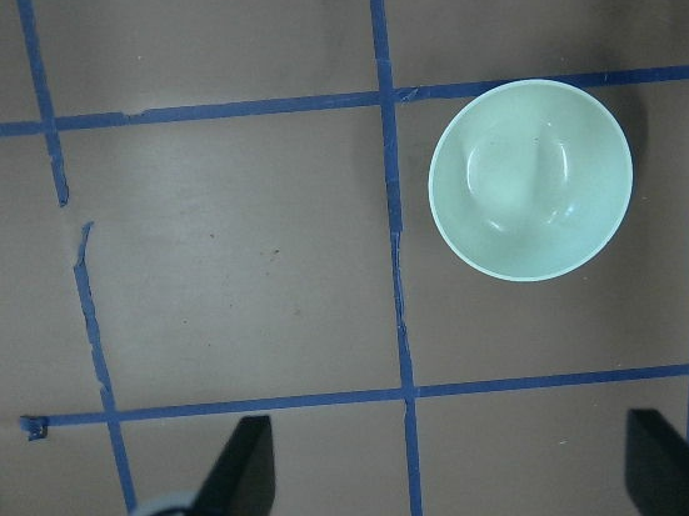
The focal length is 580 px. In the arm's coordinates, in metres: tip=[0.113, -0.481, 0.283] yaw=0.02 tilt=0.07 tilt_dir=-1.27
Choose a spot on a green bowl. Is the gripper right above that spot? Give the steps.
Green bowl: at (532, 175)
Where the gripper would land: (411, 224)
Error right in the picture ≈ 0.092 m
Error up in the picture ≈ 0.037 m
Picture right, in the arm's axes = (cos(yaw), sin(yaw)) = (cos(0.02), sin(0.02)) = (1.000, 0.020)
Picture up, in the arm's axes = (-sin(yaw), cos(yaw)) = (-0.020, 1.000)
Move = error right × picture right + error up × picture up = 0.092 × (1.000, 0.020) + 0.037 × (-0.020, 1.000) = (0.091, 0.039) m
Target = tip + move = (0.113, -0.481) + (0.091, 0.039) = (0.204, -0.442) m
Length of the move = √(0.091² + 0.039²) = 0.099 m
Lined up (within 0.02 m)? 0.099 ≥ 0.02, so no
